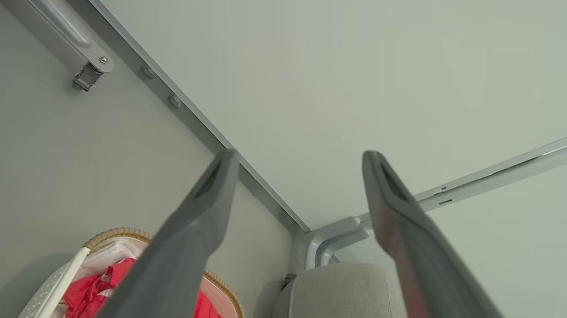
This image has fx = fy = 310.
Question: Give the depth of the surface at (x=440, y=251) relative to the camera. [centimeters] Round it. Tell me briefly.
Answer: Roughly 7 cm.

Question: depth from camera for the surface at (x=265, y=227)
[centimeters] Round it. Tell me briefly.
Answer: The surface at (x=265, y=227) sits about 96 cm away.

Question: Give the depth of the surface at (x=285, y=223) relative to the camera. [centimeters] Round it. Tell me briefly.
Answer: Around 107 cm.

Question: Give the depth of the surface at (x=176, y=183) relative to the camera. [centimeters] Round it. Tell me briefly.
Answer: About 75 cm.

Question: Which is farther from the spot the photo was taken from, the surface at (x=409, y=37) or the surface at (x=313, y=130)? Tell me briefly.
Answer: the surface at (x=313, y=130)

